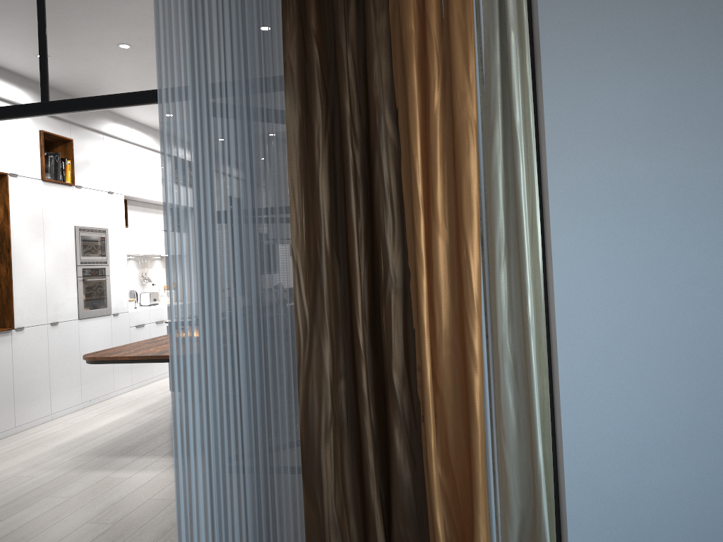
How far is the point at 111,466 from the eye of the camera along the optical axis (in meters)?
4.59

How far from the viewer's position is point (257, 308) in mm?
2248

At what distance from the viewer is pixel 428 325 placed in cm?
202

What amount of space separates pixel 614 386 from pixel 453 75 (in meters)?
1.15

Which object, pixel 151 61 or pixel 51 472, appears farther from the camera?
pixel 51 472

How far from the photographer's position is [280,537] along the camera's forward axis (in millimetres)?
2209

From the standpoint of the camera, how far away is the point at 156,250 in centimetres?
880

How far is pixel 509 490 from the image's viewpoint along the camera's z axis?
203 centimetres

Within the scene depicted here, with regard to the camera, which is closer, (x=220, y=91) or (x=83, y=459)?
(x=220, y=91)

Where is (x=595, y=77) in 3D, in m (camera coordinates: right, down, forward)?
(0.78, -0.59, 2.08)

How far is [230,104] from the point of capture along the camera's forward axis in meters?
2.26

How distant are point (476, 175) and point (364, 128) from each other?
42 centimetres

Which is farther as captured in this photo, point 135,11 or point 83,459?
point 83,459

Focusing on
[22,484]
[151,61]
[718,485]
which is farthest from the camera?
[22,484]

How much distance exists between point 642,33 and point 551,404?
51.9 inches

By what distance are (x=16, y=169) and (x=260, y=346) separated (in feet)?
15.7

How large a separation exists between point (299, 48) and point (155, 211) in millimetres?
7232

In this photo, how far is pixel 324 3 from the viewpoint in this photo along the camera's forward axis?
84.5 inches

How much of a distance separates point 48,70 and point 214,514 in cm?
197

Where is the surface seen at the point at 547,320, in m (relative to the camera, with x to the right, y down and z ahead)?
(0.68, 0.24, 2.30)

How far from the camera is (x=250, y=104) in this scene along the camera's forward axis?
88.4 inches

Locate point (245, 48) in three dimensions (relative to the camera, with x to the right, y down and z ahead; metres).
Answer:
(-0.42, -0.75, 2.28)

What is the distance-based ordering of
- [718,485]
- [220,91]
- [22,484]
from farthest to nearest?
1. [22,484]
2. [220,91]
3. [718,485]
